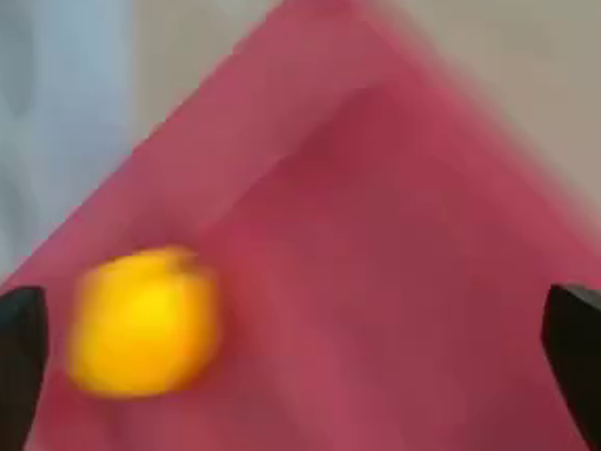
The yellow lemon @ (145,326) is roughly 56 mm across.
